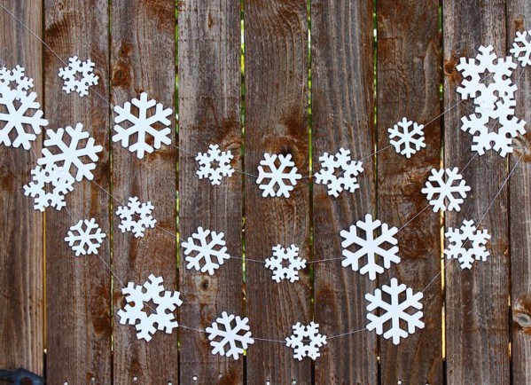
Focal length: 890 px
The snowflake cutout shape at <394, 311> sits 1.37 meters from the camera.
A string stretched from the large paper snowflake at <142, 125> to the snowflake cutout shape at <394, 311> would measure 0.49 meters.
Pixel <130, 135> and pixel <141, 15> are 0.19 meters apart.
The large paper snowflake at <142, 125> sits 1.39 meters from the camera.
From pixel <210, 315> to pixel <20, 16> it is 0.56 meters.
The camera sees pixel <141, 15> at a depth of 1.39 meters.
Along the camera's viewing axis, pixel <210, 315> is 1.38 meters out.
